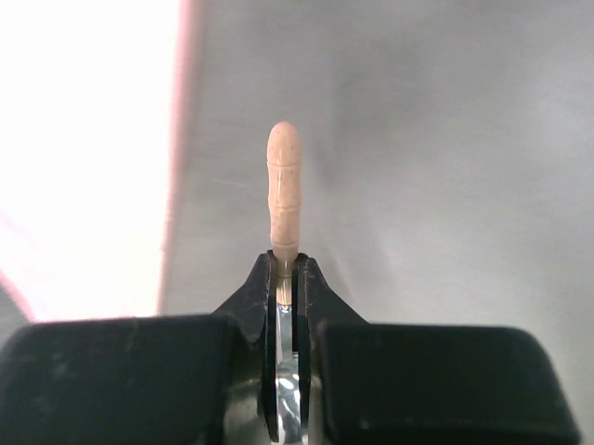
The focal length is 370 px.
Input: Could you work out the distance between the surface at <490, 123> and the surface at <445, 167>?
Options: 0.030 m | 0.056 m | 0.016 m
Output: 0.030 m
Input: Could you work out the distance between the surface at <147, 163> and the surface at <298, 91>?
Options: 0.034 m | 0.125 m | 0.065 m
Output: 0.125 m
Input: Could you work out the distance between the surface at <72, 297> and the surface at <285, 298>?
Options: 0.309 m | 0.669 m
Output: 0.309 m
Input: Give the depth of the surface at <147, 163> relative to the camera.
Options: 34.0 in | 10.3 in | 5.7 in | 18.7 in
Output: 10.3 in
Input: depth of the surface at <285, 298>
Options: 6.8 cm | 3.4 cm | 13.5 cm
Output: 13.5 cm
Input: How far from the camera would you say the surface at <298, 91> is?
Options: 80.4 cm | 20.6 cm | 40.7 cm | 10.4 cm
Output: 20.6 cm
